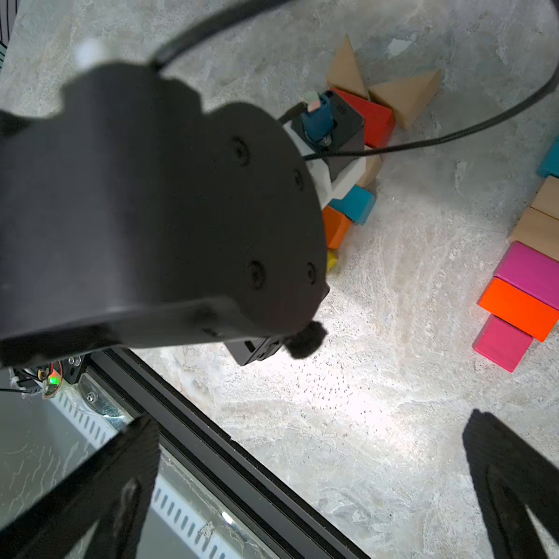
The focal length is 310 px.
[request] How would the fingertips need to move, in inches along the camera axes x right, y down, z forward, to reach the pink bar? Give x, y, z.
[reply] [7.0, -1.9, 5.4]
